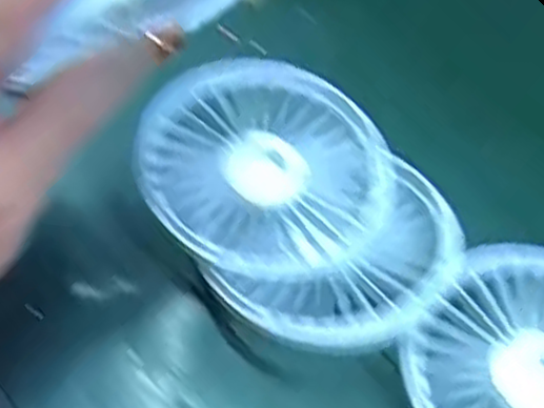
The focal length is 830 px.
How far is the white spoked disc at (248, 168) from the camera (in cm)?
30.3
